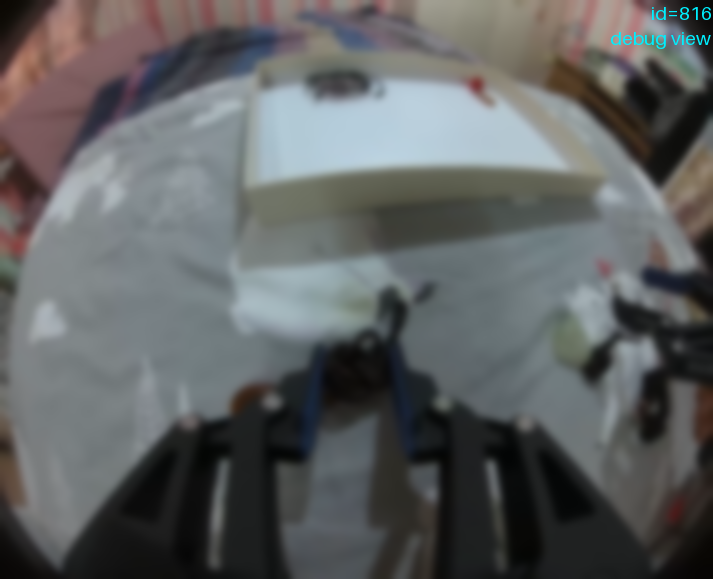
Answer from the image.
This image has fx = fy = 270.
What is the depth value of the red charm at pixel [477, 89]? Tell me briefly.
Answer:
Around 0.272 metres.
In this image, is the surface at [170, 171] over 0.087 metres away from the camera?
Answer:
yes
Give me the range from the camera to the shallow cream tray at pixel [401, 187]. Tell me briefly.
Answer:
0.151 metres.
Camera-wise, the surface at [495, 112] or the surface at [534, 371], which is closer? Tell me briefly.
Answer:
Pretty sure it's the surface at [534, 371].
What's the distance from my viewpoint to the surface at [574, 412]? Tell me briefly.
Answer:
Around 0.114 metres.
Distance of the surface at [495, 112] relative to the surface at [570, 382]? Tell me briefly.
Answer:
Approximately 0.300 metres.
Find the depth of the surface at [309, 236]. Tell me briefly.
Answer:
Estimated at 0.155 metres.
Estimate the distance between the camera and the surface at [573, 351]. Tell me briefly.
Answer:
Roughly 0.129 metres.
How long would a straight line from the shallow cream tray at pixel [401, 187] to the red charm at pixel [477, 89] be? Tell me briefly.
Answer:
Somewhere around 0.272 metres.
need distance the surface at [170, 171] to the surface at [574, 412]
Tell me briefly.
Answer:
Best guess: 0.342 metres.
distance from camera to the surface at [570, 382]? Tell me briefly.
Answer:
Maybe 0.122 metres.
